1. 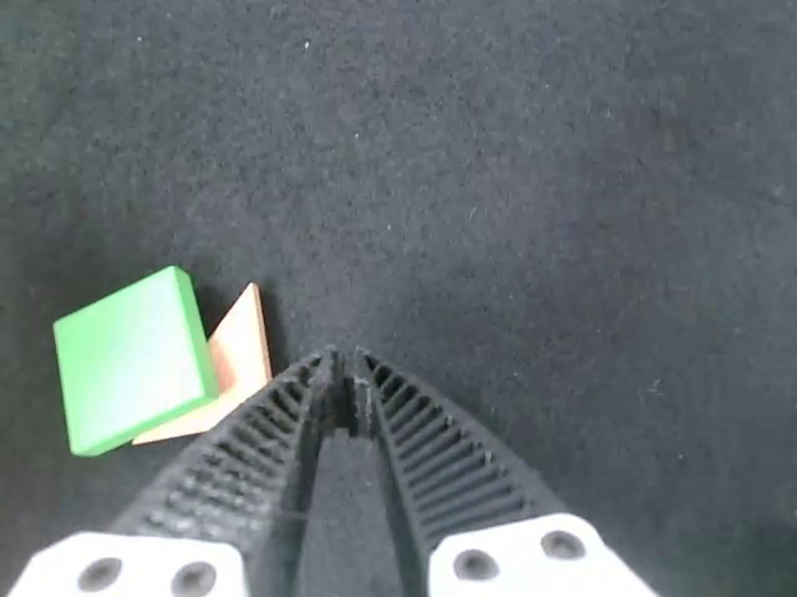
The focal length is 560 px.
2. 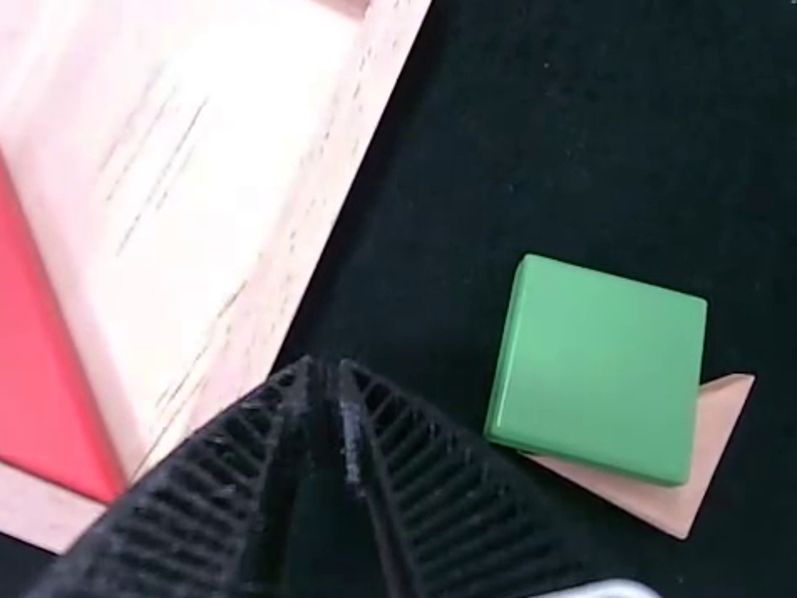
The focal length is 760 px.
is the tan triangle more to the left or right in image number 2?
right
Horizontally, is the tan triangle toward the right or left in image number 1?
left
